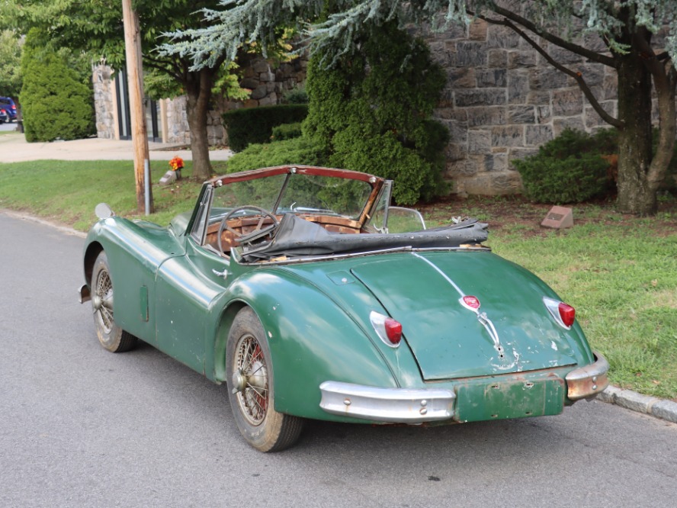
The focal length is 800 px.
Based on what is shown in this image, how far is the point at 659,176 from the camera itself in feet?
32.2

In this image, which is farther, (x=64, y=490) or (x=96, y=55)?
(x=96, y=55)

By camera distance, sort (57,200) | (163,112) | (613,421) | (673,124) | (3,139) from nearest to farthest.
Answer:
(613,421) → (673,124) → (57,200) → (163,112) → (3,139)

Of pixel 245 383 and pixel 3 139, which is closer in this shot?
pixel 245 383

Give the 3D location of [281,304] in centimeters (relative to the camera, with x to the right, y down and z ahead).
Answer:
(-28, 25, 396)

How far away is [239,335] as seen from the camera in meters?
4.22

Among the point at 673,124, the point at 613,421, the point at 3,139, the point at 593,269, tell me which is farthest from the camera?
the point at 3,139

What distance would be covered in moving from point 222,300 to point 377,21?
6.10 m

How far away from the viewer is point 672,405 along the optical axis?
4591mm

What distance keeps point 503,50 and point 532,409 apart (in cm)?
993

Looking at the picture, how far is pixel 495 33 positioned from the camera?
12.6 metres

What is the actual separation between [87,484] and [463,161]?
10336 mm

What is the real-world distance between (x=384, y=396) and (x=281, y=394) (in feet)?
1.86

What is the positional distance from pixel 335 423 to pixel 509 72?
9.38 meters

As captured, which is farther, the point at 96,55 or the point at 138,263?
the point at 96,55

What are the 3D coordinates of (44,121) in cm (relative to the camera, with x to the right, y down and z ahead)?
(-1119, -504, 3060)

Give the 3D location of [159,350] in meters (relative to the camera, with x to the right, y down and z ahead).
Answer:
(-1.25, 0.68, 5.62)

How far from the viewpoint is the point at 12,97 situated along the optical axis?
134ft

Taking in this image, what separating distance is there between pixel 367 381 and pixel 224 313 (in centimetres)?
109

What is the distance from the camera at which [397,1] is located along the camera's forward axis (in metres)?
8.82

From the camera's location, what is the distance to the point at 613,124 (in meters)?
10.1

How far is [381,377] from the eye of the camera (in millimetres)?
3598

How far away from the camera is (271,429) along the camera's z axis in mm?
4010
